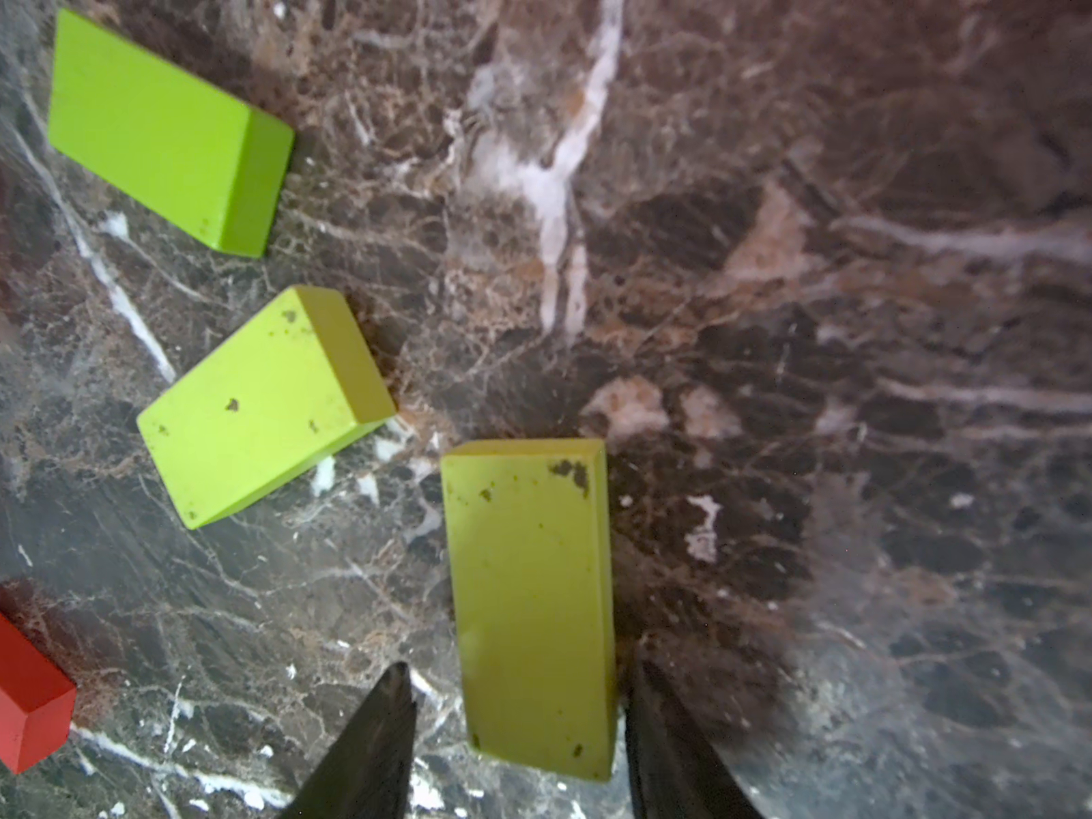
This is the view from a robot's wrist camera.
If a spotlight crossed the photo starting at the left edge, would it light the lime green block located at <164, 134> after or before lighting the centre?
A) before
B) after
A)

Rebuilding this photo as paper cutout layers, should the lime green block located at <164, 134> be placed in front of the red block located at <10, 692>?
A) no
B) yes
B)

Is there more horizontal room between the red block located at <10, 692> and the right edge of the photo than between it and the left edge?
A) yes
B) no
A)

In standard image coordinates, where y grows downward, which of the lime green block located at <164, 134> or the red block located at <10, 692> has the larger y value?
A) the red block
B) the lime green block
A)

